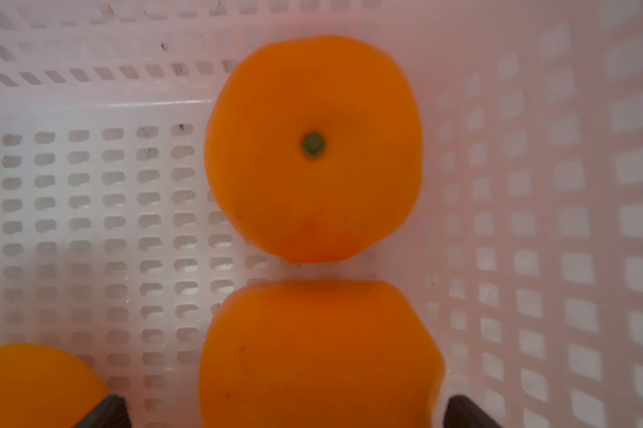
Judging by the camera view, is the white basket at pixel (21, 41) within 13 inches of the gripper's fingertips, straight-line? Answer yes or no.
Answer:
yes
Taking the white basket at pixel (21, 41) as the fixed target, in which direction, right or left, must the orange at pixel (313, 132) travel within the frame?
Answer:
left
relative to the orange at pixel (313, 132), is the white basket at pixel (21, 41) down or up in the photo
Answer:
up
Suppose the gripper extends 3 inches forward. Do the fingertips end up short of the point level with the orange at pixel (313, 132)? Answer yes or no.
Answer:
no
